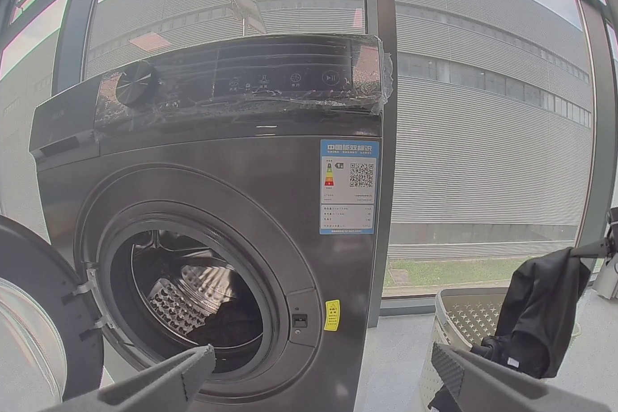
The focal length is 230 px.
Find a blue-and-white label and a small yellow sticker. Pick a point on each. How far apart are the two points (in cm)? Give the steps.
Blue-and-white label: pixel (348, 187), depth ≈ 26.4 cm
Small yellow sticker: pixel (331, 316), depth ≈ 31.9 cm
Gap across the image ≈ 17.2 cm
Depth gap = 31.9 - 26.4 = 5.5 cm
Distance = √(gap across the image² + depth gap²) = √(17.2² + 5.5²) = 18.1 cm
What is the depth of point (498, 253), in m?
1.021
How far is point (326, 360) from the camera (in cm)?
34.8
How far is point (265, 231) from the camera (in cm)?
28.4
